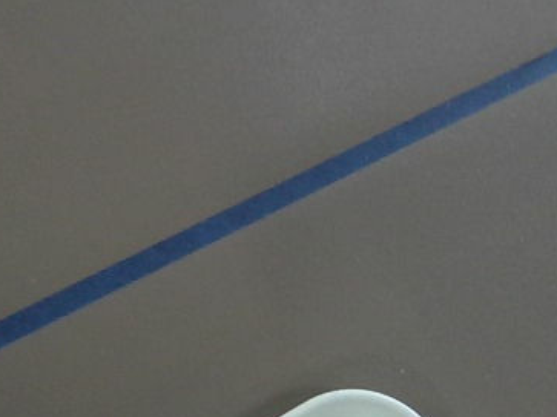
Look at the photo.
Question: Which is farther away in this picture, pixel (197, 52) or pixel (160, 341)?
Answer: Pixel (197, 52)

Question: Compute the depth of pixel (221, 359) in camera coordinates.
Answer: Approximately 0.262 metres

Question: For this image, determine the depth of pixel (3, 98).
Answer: Approximately 0.288 metres

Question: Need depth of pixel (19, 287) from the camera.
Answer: Approximately 0.262 metres

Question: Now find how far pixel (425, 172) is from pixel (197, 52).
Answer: Approximately 0.107 metres

